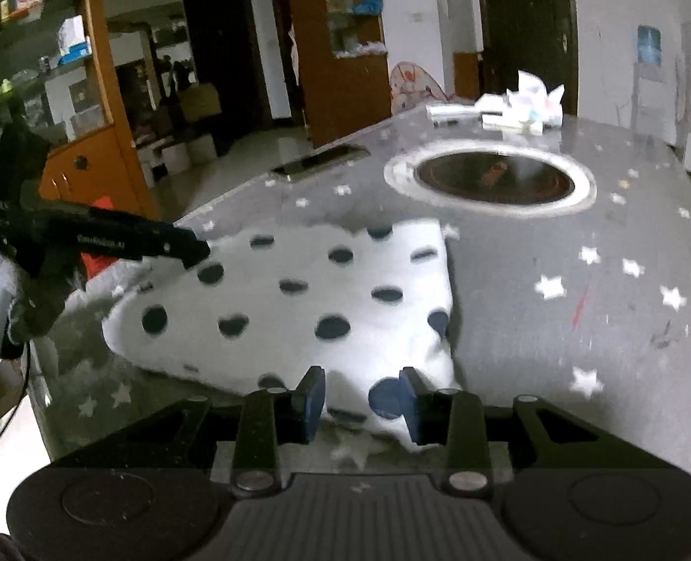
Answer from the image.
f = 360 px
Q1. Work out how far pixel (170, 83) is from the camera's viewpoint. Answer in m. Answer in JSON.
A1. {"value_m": 3.96}

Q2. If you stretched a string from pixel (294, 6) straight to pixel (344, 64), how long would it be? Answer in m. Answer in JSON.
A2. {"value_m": 0.70}

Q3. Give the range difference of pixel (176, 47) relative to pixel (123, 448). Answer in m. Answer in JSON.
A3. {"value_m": 3.55}

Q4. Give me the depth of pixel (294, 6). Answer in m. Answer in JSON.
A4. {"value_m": 2.38}

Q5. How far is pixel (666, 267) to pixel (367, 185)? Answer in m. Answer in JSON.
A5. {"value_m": 0.38}

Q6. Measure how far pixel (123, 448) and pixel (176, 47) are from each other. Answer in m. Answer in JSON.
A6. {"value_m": 5.16}

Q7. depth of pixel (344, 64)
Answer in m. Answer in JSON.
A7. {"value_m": 2.74}

